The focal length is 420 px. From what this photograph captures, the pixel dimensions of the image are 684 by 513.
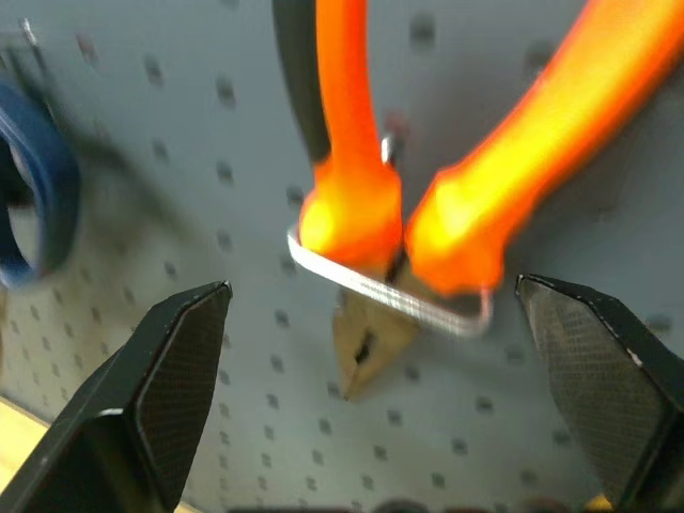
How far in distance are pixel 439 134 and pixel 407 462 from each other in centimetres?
13.0

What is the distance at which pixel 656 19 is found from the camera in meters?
0.066

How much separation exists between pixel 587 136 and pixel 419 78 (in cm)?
4.0

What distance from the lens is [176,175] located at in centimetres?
13.5

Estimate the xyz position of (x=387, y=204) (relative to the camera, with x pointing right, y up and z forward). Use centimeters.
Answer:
(1.0, 1.1, 8.6)

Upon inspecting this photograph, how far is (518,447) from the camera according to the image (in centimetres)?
14.1

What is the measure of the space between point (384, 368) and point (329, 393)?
3.3 cm

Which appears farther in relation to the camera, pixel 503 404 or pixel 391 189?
pixel 503 404

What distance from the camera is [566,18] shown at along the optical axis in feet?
0.266

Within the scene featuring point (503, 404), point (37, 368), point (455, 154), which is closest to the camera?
point (455, 154)

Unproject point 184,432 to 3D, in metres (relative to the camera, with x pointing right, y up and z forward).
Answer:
(-0.027, -0.031, 0.074)

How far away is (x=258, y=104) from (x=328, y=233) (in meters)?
0.051

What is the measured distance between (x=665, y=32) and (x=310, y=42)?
57 mm

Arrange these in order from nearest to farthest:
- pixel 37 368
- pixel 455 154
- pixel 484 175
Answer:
pixel 484 175, pixel 455 154, pixel 37 368

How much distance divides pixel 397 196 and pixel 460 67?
0.108 ft

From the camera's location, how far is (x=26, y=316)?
0.225 meters

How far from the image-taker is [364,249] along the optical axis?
0.090 meters

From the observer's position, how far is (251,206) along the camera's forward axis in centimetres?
13.1

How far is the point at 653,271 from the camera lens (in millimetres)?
101

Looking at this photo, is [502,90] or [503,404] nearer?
[502,90]

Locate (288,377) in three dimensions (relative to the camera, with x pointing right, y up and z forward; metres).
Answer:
(-0.019, -0.048, 0.167)

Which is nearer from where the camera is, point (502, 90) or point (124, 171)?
point (502, 90)

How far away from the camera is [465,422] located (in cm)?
14.4
